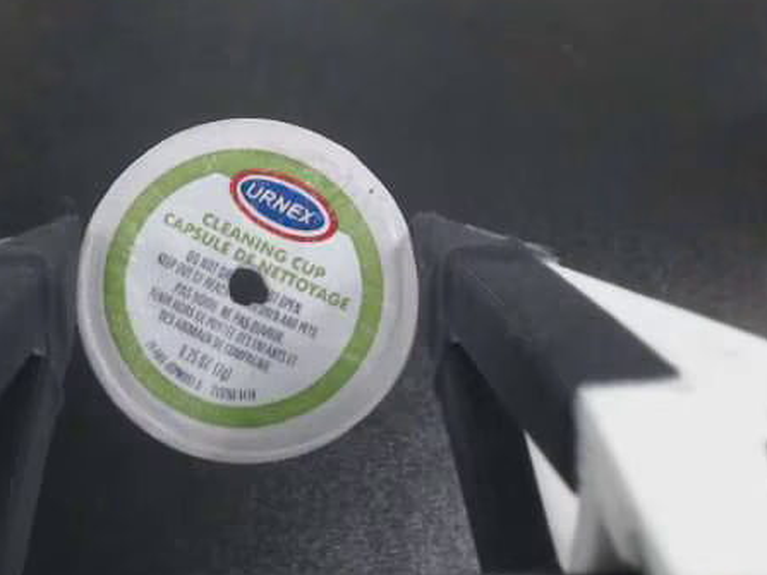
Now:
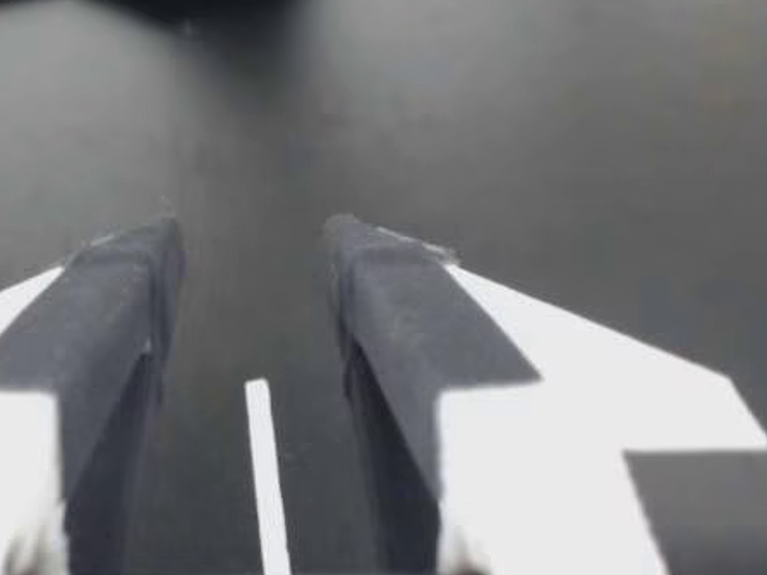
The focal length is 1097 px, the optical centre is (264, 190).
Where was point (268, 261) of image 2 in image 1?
[56, 88]
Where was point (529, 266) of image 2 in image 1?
[452, 161]
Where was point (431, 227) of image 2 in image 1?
[315, 73]
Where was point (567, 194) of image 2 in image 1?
[521, 55]
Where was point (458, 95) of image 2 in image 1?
out of view
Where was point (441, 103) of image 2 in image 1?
out of view
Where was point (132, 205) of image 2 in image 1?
out of view
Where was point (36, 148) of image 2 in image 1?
out of view
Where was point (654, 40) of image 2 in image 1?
out of view
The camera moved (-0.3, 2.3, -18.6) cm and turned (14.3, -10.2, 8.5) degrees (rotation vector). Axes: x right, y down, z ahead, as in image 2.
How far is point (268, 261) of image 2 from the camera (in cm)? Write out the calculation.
Same point in image 1: (56, 88)
Lens distortion: small
Without the rotation = (56, 88) rotated by (-14.3, 10.2, -8.5) degrees = (261, 380)
Parallax in y = 380 - 261 = 119 px
Pixels from centre = 380 - 190 = 190 px
Depth = (focal length * move down - pixels from centre * move ahead) / parallax = (1097 * 2.3 - 190 * (-18.6)) / 119 = (2523.1 - (-3534)) / 119 = 6057.1 / 119 = 50.9 cm
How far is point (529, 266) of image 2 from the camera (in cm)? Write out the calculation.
Same point in image 1: (452, 161)
Lens distortion: small
Without the rotation = (452, 161) rotated by (-14.3, 10.2, -8.5) degrees = (683, 399)
Parallax in x = 683 - 529 = 154 px
Pixels from centre = 683 - 264 = 419 px
Depth = (focal length * move right - pixels from centre * move ahead) / parallax = (1097 * (-0.3) - 419 * (-18.6)) / 154 = (-329.1 - (-7793.4)) / 154 = 7464.3 / 154 = 48.5 cm
